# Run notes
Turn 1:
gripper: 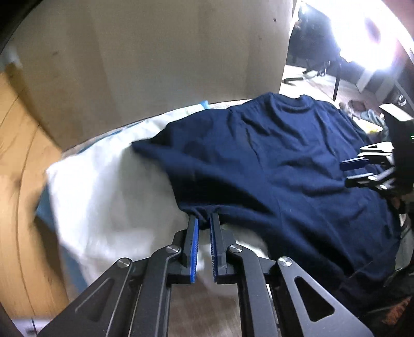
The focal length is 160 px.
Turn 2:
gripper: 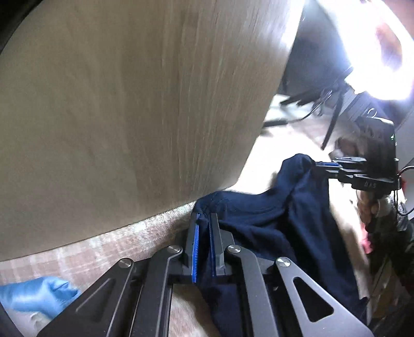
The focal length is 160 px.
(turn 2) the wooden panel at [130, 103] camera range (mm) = 59
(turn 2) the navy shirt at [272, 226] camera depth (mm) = 138
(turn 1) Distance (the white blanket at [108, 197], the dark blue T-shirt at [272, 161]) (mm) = 238
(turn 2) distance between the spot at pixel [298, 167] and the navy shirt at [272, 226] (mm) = 96
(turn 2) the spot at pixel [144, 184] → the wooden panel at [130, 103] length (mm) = 55
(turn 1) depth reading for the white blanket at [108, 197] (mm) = 182
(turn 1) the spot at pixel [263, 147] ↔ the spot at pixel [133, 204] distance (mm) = 207
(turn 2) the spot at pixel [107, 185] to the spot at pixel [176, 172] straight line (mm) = 47
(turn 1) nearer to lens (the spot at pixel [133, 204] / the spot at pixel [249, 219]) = spot at pixel [249, 219]
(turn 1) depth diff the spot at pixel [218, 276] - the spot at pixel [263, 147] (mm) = -177
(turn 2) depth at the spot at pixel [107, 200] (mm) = 89
